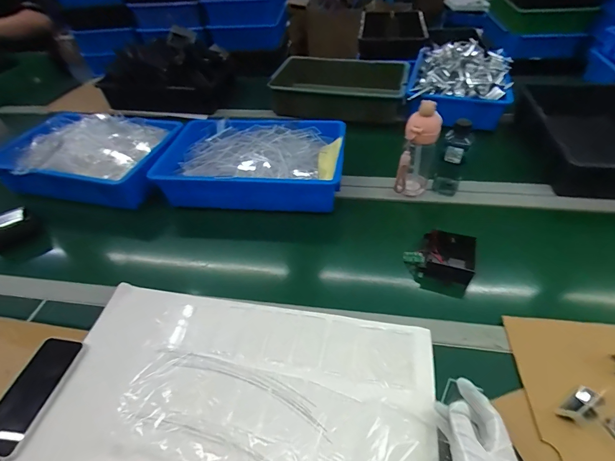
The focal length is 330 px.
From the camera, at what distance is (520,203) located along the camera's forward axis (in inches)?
28.83

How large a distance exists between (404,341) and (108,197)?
764 millimetres

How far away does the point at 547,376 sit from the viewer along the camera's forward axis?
0.473m

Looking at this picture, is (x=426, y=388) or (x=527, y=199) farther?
(x=527, y=199)

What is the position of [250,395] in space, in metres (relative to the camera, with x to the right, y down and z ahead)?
(-0.082, 0.239, 0.479)

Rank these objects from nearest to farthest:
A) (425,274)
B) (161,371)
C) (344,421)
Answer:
(344,421) < (161,371) < (425,274)

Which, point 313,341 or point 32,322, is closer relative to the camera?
point 313,341

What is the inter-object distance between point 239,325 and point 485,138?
98.3cm

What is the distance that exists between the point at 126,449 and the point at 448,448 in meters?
0.416

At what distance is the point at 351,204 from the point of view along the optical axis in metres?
0.773

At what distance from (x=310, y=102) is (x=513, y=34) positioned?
989mm

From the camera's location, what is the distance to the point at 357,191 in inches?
30.23

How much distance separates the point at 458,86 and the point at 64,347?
3.706ft

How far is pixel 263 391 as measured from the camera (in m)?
0.480

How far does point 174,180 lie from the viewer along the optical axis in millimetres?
732

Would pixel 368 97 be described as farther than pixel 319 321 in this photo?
Yes

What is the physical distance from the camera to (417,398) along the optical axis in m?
0.442

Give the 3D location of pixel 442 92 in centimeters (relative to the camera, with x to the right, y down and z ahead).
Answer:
(39.8, -40.8, 97.4)

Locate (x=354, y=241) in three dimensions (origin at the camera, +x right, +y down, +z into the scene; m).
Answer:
(0.122, 0.028, 0.866)

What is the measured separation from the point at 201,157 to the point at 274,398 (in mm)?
610

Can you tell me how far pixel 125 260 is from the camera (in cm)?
234.1

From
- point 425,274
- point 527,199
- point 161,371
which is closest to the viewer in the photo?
point 161,371

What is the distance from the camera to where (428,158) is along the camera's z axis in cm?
70.7
